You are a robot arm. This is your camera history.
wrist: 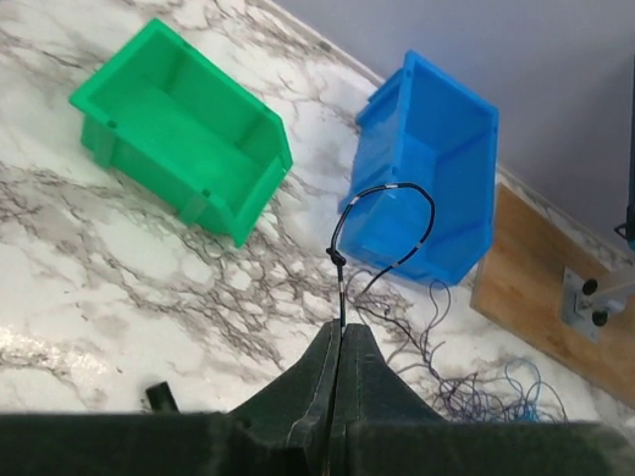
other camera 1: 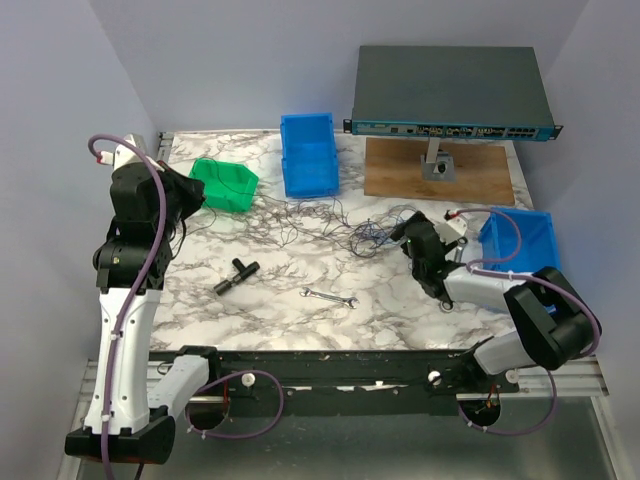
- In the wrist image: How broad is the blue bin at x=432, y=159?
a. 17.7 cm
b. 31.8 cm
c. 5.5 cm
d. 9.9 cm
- a
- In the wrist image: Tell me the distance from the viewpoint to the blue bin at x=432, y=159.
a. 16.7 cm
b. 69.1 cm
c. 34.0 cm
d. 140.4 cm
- b
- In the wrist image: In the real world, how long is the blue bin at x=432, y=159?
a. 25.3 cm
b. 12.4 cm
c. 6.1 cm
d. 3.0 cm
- a
